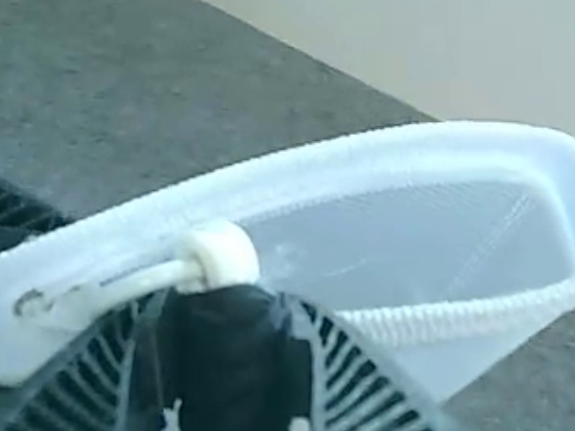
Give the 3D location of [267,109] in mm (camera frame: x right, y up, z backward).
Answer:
(-12, 63, -461)

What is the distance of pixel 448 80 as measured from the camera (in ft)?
1.745

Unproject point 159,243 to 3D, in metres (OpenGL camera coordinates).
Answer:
(-0.022, -0.005, -0.133)

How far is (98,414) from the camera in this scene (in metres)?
0.098

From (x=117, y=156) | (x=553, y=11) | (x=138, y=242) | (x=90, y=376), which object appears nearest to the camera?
(x=90, y=376)

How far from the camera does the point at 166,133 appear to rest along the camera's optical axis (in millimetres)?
422

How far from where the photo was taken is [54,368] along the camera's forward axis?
0.107 m

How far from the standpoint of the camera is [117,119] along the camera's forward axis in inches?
16.57

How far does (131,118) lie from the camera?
42.4 centimetres

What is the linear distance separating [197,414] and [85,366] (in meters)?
0.021

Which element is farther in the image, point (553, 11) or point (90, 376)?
point (553, 11)

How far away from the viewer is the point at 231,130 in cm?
43.7

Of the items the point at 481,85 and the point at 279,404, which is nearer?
the point at 279,404

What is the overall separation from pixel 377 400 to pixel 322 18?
488 mm

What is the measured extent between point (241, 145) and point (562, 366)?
0.648 feet

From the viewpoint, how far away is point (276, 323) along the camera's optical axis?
118 millimetres

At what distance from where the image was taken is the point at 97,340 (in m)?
0.113

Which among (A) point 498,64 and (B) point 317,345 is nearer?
(B) point 317,345

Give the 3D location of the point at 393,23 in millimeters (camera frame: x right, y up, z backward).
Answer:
(73, 133, -532)

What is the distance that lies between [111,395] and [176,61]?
39.1 centimetres

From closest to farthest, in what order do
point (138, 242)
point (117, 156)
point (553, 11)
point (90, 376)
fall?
point (90, 376)
point (138, 242)
point (117, 156)
point (553, 11)

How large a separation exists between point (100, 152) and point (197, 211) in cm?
28.0
